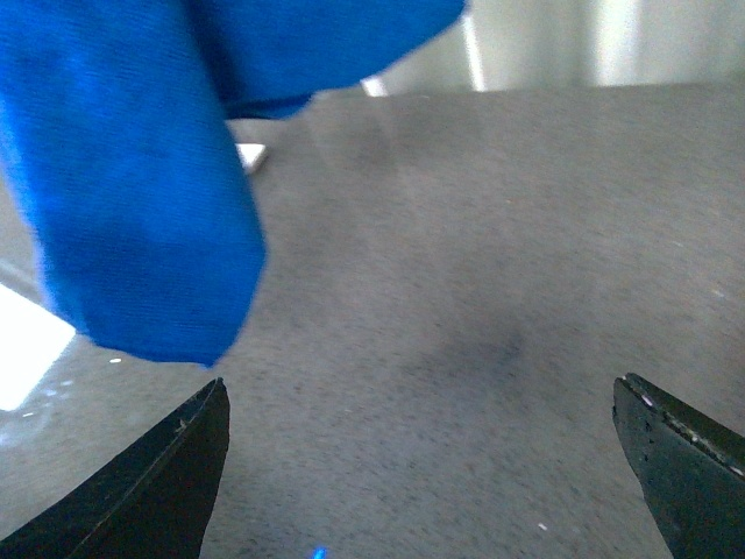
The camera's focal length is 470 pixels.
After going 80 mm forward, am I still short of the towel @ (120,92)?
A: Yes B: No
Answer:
A
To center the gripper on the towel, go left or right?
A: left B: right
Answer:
A
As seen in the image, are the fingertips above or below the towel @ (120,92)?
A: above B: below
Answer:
B
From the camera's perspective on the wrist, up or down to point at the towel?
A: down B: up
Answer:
B
